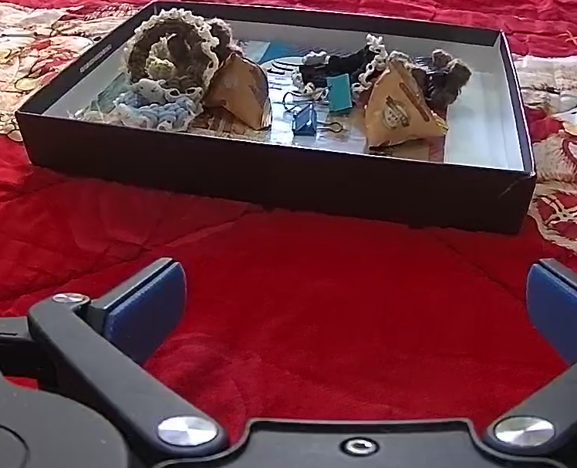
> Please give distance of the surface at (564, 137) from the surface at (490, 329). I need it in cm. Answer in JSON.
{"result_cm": 19.3}
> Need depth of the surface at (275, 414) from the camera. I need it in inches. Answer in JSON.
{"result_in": 9.0}
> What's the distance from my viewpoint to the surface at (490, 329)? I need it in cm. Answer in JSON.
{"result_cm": 25.6}
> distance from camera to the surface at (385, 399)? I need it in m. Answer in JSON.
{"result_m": 0.231}
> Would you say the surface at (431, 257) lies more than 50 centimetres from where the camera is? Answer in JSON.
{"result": false}
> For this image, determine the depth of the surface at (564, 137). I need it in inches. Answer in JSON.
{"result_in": 14.8}
